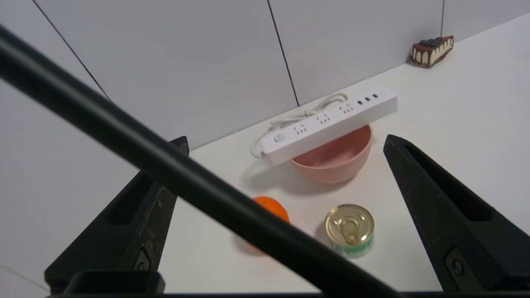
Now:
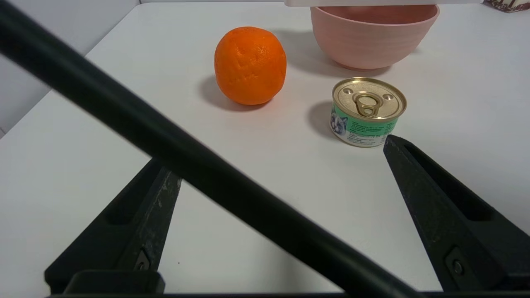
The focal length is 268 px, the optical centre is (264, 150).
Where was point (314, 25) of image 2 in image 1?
[293, 166]
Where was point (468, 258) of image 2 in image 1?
on the gripper
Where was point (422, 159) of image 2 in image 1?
on the gripper
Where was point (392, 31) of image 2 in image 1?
[346, 164]
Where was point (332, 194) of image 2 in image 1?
out of view
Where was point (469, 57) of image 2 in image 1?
[412, 132]
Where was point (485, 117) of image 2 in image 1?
hidden
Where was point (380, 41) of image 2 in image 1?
[342, 170]
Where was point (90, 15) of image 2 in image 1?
hidden
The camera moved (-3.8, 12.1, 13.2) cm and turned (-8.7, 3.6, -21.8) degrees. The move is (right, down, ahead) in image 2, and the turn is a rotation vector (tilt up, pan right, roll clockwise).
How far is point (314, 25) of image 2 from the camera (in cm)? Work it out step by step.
Match in image 1: (293, 166)
Lens distortion: small
Corrected for the turn = (293, 166) rotated by (8.7, -3.6, 21.8) degrees = (276, 133)
Disparity in y = 133 − 25 = 108 px
Pixels from centre = 133 − 150 = -17 px
Depth = (focal length × move down − pixels from centre × move ahead) ÷ disparity = (268 × 12.1 − (-17) × 13.2) ÷ 108 = (3242.8 − (-224.4)) ÷ 108 = 3467.2 ÷ 108 = 32.1 cm
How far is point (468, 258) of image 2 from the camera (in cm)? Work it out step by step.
Match in image 1: it moves with the camera, so can't triangulate
Depth ≈ 7.3 cm
